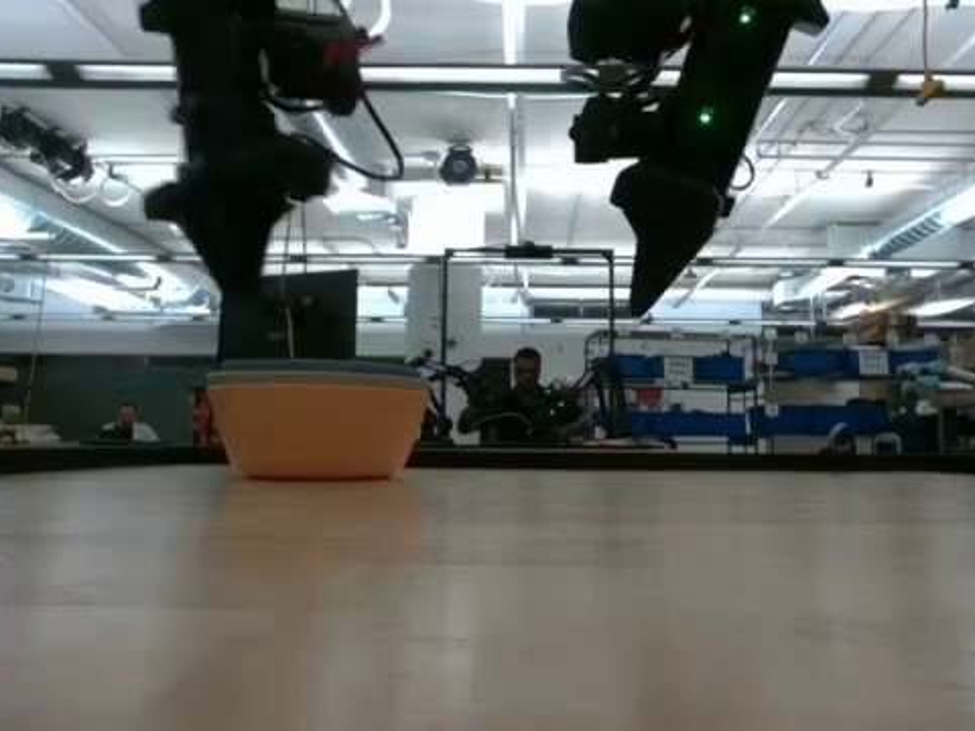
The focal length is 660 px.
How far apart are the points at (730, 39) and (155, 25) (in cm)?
40.5
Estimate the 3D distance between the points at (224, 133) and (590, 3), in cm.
27.3
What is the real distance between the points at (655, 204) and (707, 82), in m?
0.098
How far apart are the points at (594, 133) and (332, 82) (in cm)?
23.2
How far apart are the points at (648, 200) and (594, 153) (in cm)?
8.8
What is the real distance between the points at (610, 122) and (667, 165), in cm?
4.6
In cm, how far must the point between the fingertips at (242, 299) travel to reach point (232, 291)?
1.3
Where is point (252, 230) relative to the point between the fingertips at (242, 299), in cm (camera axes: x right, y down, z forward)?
1.6, -4.9, -2.0
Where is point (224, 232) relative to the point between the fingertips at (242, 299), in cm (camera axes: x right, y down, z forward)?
0.4, -4.4, -3.8
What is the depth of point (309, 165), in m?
0.454
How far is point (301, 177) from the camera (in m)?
0.450
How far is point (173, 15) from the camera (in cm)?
47.1
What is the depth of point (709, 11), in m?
0.400
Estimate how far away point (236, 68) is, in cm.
48.2
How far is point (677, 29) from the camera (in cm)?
41.0
